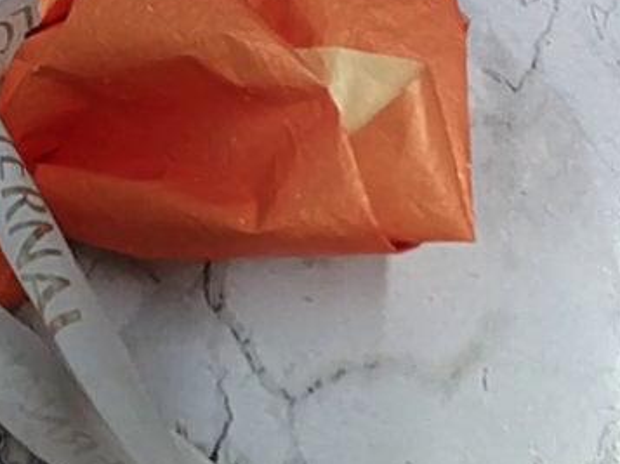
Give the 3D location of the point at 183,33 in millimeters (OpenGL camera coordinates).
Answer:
(-24, 38, -106)

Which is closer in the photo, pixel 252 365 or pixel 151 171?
pixel 151 171

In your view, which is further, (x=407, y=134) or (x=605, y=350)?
(x=605, y=350)

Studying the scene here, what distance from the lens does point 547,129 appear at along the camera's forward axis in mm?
145

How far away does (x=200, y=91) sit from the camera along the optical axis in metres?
0.111

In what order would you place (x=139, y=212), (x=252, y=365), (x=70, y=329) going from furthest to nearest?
1. (x=252, y=365)
2. (x=139, y=212)
3. (x=70, y=329)

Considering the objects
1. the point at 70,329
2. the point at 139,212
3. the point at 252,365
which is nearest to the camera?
the point at 70,329

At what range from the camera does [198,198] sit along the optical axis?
0.111 m

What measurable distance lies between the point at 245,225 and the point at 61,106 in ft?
0.173

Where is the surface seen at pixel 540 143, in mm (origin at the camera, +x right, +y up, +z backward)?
(60, 23, -144)

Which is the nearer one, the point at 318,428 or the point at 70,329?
the point at 70,329

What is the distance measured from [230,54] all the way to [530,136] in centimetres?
8.2

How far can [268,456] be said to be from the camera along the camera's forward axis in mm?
129

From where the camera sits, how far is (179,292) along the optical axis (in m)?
0.147

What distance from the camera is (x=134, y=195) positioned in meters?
0.116

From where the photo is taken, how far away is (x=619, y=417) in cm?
11.9

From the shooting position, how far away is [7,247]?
103 mm

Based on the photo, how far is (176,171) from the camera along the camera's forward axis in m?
0.115

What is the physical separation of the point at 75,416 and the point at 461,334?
0.086 meters

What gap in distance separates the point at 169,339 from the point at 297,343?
0.108ft

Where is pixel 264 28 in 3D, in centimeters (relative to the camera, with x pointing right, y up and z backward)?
(-0.8, 3.9, -10.7)

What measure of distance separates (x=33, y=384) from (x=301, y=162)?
6.9 cm

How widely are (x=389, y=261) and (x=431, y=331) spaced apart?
1.9 centimetres
